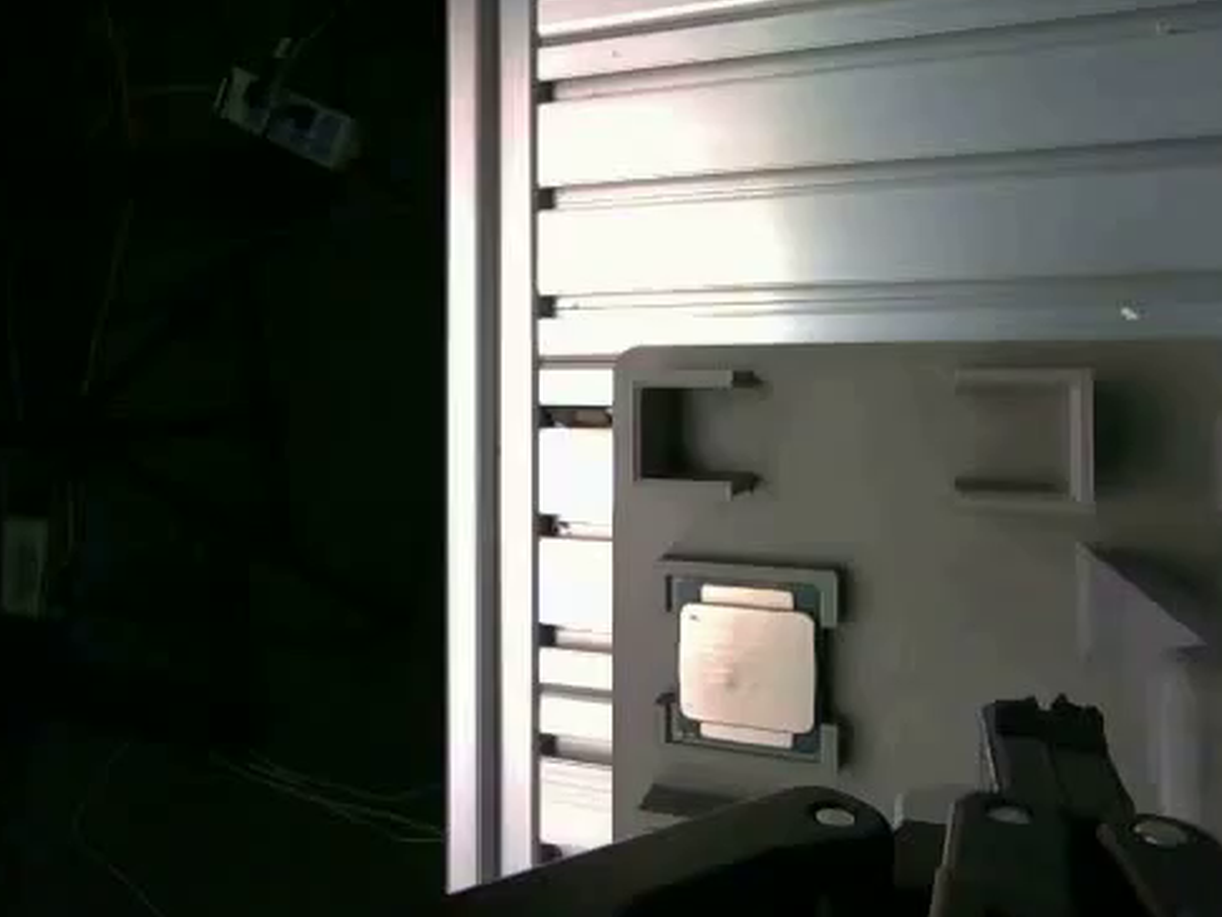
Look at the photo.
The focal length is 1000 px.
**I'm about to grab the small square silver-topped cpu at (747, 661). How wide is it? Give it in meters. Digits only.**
0.043

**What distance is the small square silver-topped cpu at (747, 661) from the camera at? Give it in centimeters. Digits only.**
31.9

